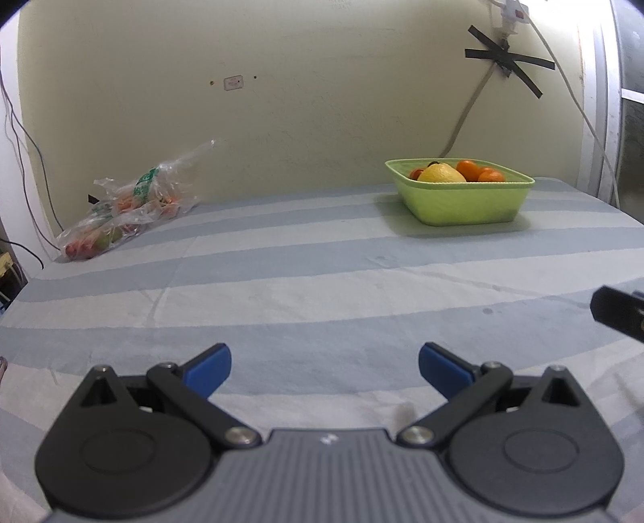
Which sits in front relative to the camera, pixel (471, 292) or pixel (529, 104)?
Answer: pixel (471, 292)
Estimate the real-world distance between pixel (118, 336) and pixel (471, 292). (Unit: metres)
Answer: 0.311
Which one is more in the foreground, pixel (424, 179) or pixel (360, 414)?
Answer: pixel (360, 414)
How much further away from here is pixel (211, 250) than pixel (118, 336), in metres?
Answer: 0.125
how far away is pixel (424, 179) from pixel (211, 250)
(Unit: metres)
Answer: 0.272
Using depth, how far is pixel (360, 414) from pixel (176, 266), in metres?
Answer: 0.270
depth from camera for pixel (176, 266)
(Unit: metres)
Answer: 0.318
